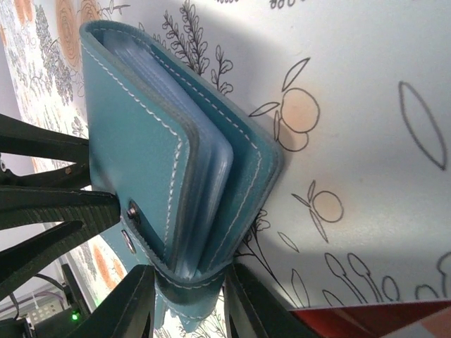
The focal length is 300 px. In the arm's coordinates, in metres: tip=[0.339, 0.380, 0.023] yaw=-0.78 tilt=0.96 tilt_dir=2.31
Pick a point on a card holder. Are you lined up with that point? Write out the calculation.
Card holder: at (187, 161)
Where the gripper would land if it went straight down: (193, 279)
Gap right in the image ≈ 0.012 m
Gap up in the image ≈ 0.046 m
Image right, in the arm's axes = (cos(yaw), sin(yaw)) = (cos(-0.78), sin(-0.78)) = (0.711, -0.703)
Image up, in the arm's axes = (-sin(yaw), cos(yaw)) = (0.703, 0.711)
Move = gap right * image right + gap up * image up = 0.012 * (0.711, -0.703) + 0.046 * (0.703, 0.711) = (0.041, 0.024) m
New position = tip + move = (0.339, 0.380) + (0.041, 0.024) = (0.380, 0.404) m
Length of the move = sqrt(0.041^2 + 0.024^2) = 0.048 m
Lined up (within 0.02 m)? 0.048 >= 0.02, so no
